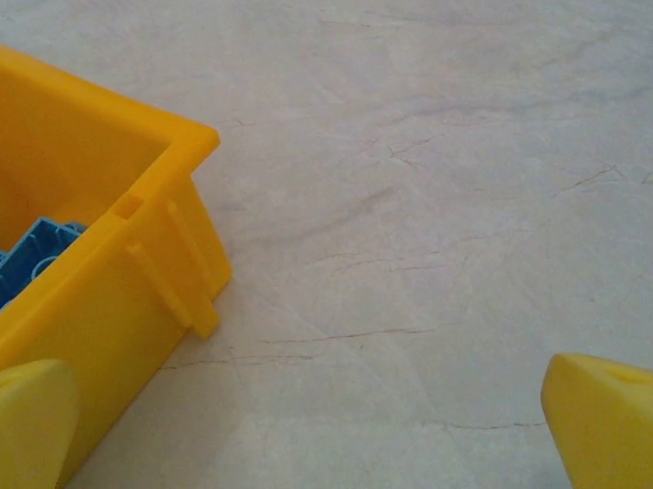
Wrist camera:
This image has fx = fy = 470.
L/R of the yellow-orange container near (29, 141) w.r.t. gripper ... Left.
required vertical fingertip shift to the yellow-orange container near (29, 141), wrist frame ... 1.2 centimeters up.
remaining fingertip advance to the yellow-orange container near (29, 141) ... 11.3 centimeters.
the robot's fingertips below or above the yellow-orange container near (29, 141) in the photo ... Below.
